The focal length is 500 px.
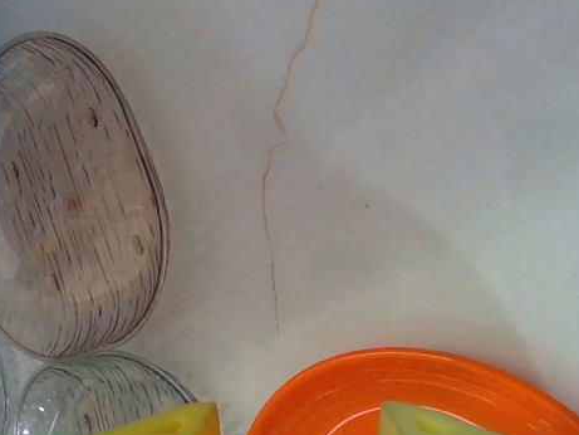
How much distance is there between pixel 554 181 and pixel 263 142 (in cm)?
10.3

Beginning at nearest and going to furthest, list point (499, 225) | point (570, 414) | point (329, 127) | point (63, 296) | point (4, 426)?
point (570, 414) → point (499, 225) → point (329, 127) → point (63, 296) → point (4, 426)

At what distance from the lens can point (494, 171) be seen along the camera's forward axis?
0.516ft

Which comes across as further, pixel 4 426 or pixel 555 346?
pixel 4 426

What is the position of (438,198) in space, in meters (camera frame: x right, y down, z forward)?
(0.050, -0.006, 0.166)

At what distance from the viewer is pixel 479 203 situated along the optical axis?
0.525ft

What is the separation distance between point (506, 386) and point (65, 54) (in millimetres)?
230

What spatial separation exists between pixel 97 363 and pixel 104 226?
7.4 cm

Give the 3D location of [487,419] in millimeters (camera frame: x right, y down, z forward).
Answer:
(65, 66, 156)

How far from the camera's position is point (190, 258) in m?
0.217

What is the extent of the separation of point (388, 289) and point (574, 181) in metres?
0.069

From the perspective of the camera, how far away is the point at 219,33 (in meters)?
0.197

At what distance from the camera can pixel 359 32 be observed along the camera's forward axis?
0.564 ft

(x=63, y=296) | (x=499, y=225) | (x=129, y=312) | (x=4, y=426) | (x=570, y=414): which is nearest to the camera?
(x=570, y=414)

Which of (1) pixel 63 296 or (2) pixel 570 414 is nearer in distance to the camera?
(2) pixel 570 414

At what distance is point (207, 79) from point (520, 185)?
0.124 metres

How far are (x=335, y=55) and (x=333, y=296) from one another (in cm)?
8.7

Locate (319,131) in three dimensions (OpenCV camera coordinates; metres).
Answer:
(0.011, -0.031, 0.183)

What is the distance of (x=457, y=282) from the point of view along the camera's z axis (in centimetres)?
16.6

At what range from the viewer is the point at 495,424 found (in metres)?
0.155

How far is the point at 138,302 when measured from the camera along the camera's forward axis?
23.4 centimetres

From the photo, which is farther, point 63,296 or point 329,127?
point 63,296

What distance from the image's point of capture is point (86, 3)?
22.7 centimetres
